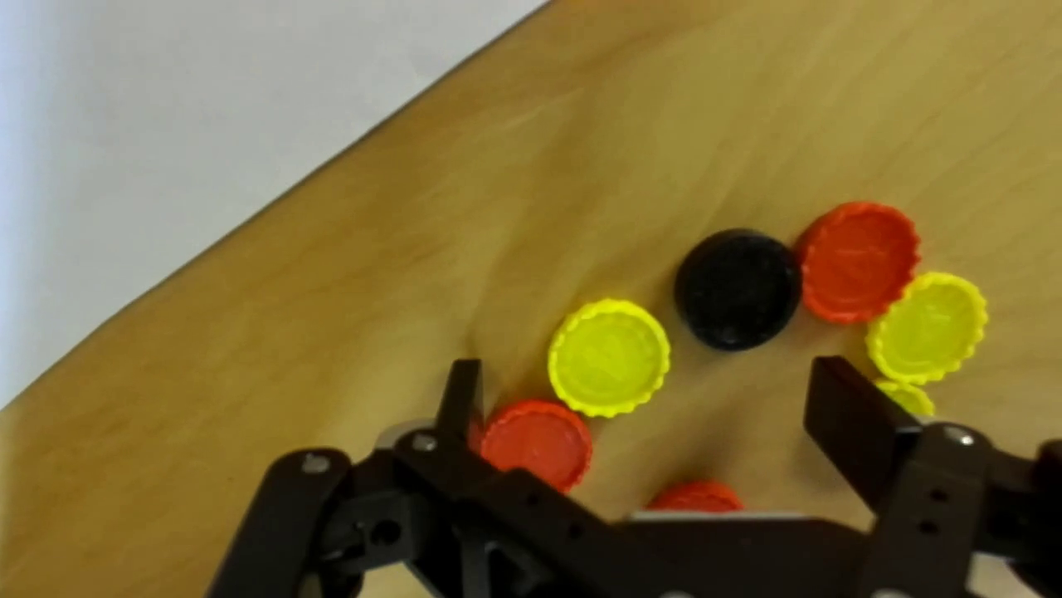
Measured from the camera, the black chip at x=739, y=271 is 15.3 cm away.
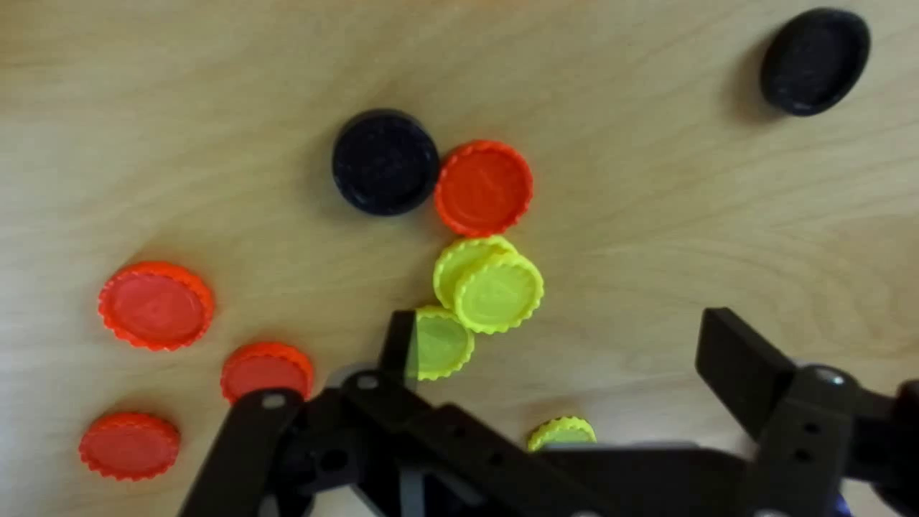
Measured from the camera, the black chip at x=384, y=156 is 15.6 cm away.
